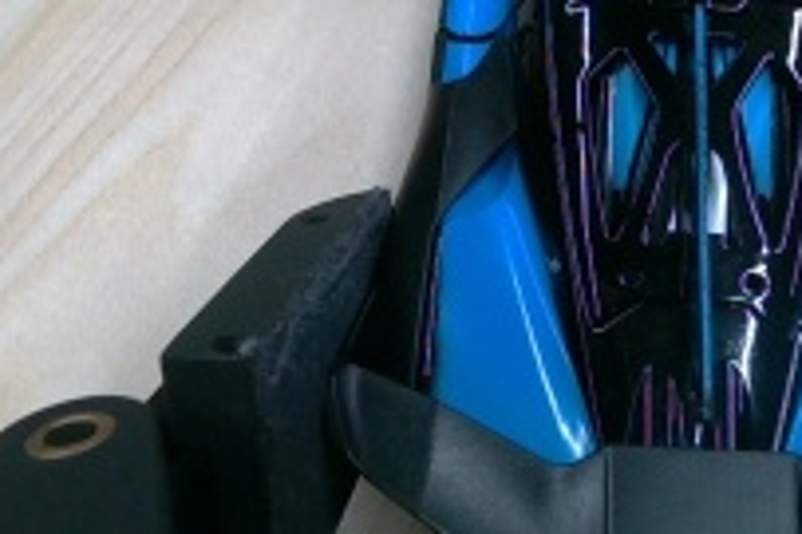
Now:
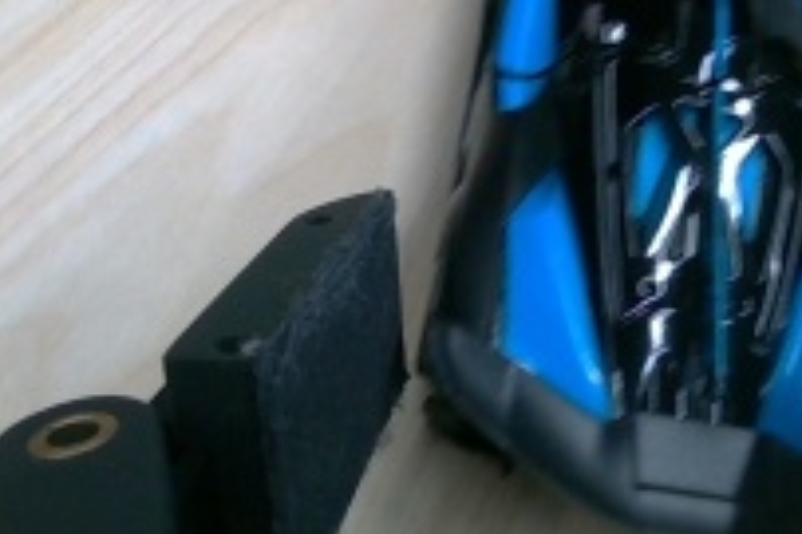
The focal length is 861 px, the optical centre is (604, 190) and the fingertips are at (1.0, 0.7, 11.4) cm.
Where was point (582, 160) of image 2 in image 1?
[539, 129]
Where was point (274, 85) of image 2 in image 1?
[236, 92]
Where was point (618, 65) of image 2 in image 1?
[582, 4]
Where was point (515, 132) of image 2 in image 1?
[450, 108]
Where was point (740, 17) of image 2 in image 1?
out of view
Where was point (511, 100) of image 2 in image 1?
[460, 68]
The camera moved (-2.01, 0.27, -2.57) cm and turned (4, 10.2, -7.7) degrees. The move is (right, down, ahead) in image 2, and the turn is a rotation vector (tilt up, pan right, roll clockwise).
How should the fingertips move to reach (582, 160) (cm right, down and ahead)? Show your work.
Match in image 1: (539, 129)
Lens distortion: small
With the camera's turn undone = (539, 129) rotated by (-4, -10.2, 7.7) degrees = (387, 169)
Shift in x = 387 − 582 = -195 px
Pixels from centre = 387 − 604 = -217 px
Depth = (focal length × move right − pixels from centre × move ahead) ÷ shift = (861 × (-2.01) − (-217) × (-2.57)) ÷ (-195) = (-1730.61 − 557.69) ÷ (-195) = -2288.3 ÷ (-195) = 11.7 cm
Right of the camera = (x − centre x) × depth ÷ focal length = (582 − 604) × 11.7 ÷ 861 = -0.3 cm
Down from the camera = (y − centre y) × depth ÷ focal length = (160 − 190) × 11.7 ÷ 861 = -0.4 cm
From the fingertips = (right, down, depth) − fingertips = (-0.3, -0.4, 11.7) − (1.0, 0.7, 11.4) = (-1.3, -1.1, 0.3) cm
Between the fingers? maybe
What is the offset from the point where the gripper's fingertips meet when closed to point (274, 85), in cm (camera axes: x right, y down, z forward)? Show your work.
Match in image 1: (236, 92)
Lens distortion: small
With the camera's turn undone = (236, 92) rotated by (-4, -10.2, 7.7) degrees = (57, 82)
Shift in x = 57 − 274 = -217 px
Pixels from centre = 57 − 604 = -547 px
Depth = (focal length × move right − pixels from centre × move ahead) ÷ shift = (861 × (-2.01) − (-547) × (-2.57)) ÷ (-217) = (-1730.61 − 1405.79) ÷ (-217) = -3136.4 ÷ (-217) = 14.5 cm
Right of the camera = (x − centre x) × depth ÷ focal length = (274 − 604) × 14.5 ÷ 861 = -5.6 cm
Down from the camera = (y − centre y) × depth ÷ focal length = (85 − 190) × 14.5 ÷ 861 = -1.8 cm
From the fingertips = (right, down, depth) − fingertips = (-5.6, -1.8, 14.5) − (1.0, 0.7, 11.4) = (-6.6, -2.5, 3.1) cm
Between the fingers? no
